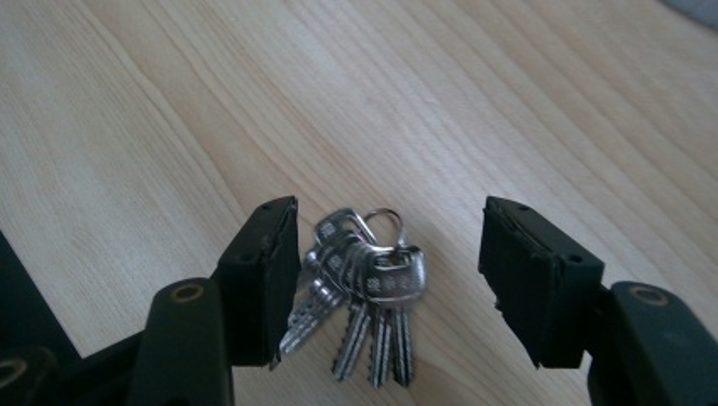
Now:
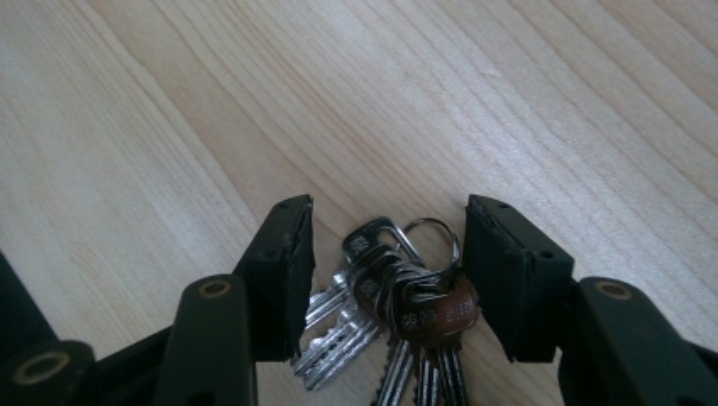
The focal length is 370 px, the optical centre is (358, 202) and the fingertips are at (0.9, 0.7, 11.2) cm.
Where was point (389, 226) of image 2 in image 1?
[351, 215]
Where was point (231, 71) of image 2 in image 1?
[227, 90]
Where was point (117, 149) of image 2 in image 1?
[124, 149]
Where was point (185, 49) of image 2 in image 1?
[190, 71]
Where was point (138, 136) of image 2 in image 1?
[143, 139]
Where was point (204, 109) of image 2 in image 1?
[203, 119]
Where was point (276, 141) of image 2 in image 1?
[263, 147]
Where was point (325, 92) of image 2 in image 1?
[304, 110]
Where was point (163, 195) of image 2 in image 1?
[163, 188]
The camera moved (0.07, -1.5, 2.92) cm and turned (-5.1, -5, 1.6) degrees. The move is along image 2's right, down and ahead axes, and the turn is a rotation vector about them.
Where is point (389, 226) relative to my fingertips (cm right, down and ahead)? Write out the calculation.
Match in image 1: (351, 215)
Lens distortion: small
With the camera's turn undone = (351, 215) rotated by (5.1, 5, -1.6) degrees = (383, 182)
Parallax in y = 182 - 226 = -44 px
Pixels from centre = 182 - 202 = -20 px
Depth = (focal length · move down - pixels from centre · move ahead) / parallax = (370 · (-1.5) - (-20) · 2.92) / (-44) = (-555 - (-58.4)) / (-44) = -496.6 / (-44) = 11.3 cm
Right of the camera = (x - centre x) · depth / focal length = (389 - 358) · 11.3 / 370 = 0.9 cm
Down from the camera = (y - centre y) · depth / focal length = (226 - 202) · 11.3 / 370 = 0.7 cm
From the fingertips = (right, down, depth) - fingertips = (0.9, 0.7, 11.3) - (0.9, 0.7, 11.2) = (0.0, 0.0, 0.1) cm
Is that point where the fingertips would close? yes
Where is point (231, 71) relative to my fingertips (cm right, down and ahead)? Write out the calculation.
Match in image 1: (227, 90)
Lens distortion: small
With the camera's turn undone = (227, 90) rotated by (5.1, 5, -1.6) degrees = (255, 60)
Parallax in x = 255 - 231 = 24 px
Pixels from centre = 255 - 358 = -103 px
Depth = (focal length · move right - pixels from centre · move ahead) / parallax = (370 · 0.07 - (-103) · 2.92) / 24 = (25.9 - (-300.76)) / 24 = 326.66 / 24 = 13.6 cm
Right of the camera = (x - centre x) · depth / focal length = (231 - 358) · 13.6 / 370 = -4.7 cm
Down from the camera = (y - centre y) · depth / focal length = (71 - 202) · 13.6 / 370 = -4.8 cm
From the fingertips = (right, down, depth) - fingertips = (-4.7, -4.8, 13.6) - (0.9, 0.7, 11.2) = (-5.6, -5.5, 2.4) cm
Is that point where the fingertips would close? no
